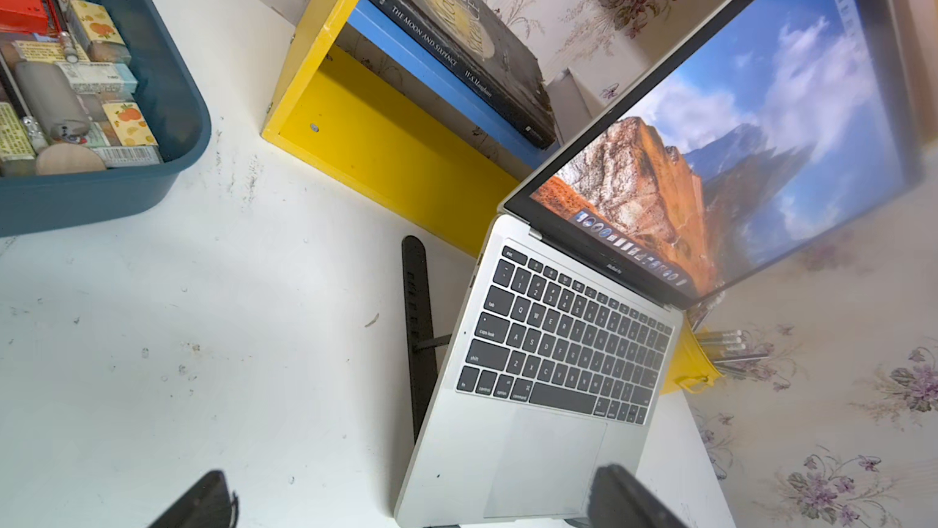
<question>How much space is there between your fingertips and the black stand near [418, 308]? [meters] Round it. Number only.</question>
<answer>0.30</answer>
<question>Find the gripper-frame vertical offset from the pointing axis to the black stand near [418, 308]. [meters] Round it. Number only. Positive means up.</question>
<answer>-0.13</answer>
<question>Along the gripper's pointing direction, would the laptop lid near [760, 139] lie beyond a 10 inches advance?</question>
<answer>No.</answer>
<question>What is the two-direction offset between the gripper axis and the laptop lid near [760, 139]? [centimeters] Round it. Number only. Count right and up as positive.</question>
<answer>(+22, +3)</answer>
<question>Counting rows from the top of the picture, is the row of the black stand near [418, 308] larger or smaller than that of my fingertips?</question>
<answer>Smaller.</answer>
